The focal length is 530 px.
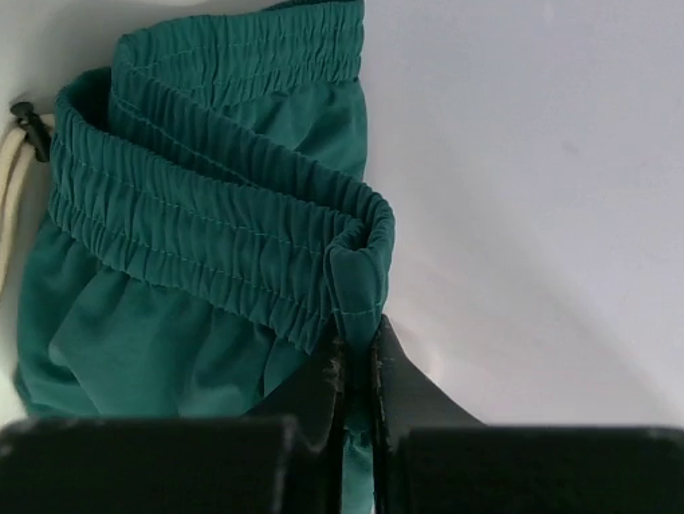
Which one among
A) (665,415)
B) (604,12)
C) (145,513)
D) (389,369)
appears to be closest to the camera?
(145,513)

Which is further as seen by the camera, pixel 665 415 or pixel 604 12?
pixel 665 415

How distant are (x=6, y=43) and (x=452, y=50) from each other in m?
0.247

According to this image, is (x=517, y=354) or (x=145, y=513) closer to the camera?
(x=145, y=513)

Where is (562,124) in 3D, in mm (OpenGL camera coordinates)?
(140, 85, -329)

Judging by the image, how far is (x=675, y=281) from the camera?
378 millimetres

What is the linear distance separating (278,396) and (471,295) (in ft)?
1.722

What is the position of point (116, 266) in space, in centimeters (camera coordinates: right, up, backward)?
(-8.7, -0.3, -20.4)

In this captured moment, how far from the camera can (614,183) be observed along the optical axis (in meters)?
0.342

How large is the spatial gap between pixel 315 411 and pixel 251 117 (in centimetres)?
22.1

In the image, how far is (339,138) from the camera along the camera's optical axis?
1.056 feet

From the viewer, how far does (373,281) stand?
13.5 cm

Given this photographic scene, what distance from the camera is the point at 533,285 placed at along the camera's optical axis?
1.635 ft

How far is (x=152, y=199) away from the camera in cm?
19.4

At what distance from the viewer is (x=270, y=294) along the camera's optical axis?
180 millimetres

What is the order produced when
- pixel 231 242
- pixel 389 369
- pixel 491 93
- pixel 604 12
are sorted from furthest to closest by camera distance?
pixel 491 93 > pixel 604 12 > pixel 231 242 > pixel 389 369

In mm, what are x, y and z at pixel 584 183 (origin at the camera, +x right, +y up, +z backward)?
(168, 52, -358)

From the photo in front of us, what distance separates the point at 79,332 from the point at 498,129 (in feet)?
0.951

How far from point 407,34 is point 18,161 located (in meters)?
0.245

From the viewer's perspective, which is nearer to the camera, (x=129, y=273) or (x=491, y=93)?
(x=129, y=273)

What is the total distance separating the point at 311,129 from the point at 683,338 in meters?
0.354

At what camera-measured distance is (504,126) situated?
1.185 ft

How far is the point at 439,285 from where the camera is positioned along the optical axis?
61.6 cm
